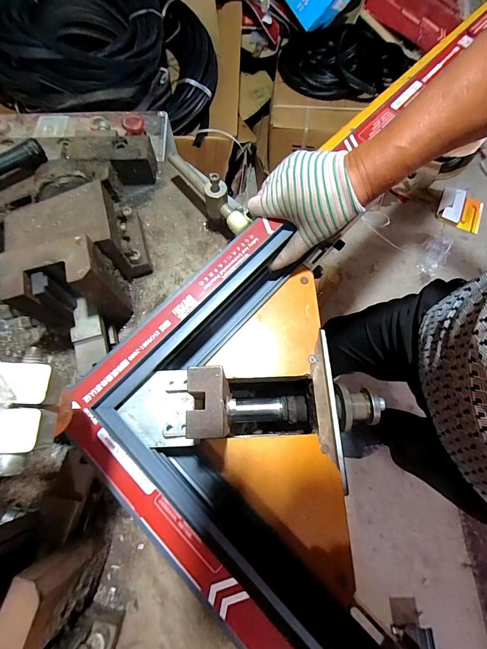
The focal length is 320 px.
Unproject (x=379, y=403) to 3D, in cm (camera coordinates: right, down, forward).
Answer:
(18.5, 10.4, 44.5)

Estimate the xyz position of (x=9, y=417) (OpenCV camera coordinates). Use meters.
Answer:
(-0.110, 0.043, 0.156)

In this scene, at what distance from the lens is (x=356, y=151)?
0.333 meters

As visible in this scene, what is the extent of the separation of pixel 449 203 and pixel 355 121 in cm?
124.8

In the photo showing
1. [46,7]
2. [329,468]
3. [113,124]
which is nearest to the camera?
[329,468]

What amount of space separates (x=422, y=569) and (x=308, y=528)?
105.4 centimetres

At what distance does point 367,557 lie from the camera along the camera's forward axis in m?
1.090

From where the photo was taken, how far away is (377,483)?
1141 millimetres

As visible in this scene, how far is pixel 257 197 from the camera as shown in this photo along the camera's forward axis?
356 millimetres

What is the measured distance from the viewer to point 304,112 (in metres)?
1.127

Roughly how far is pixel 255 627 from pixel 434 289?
0.516 metres

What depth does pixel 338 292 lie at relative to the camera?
136.9 cm

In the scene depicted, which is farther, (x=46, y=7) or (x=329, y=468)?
(x=46, y=7)

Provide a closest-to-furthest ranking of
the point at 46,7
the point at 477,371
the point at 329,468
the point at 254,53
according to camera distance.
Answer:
the point at 477,371 < the point at 329,468 < the point at 46,7 < the point at 254,53

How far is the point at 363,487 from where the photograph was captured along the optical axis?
1.142m

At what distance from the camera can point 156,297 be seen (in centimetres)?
41.2

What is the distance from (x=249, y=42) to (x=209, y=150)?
1.986 ft

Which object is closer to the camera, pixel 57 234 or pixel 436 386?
pixel 57 234

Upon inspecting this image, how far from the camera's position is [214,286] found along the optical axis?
0.338 m

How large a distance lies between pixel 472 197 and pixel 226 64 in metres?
1.271

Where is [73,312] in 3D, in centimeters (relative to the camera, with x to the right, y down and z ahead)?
(-18.0, -1.5, 33.9)

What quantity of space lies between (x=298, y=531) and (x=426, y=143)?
402 mm

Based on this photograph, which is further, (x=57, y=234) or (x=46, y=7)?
(x=46, y=7)
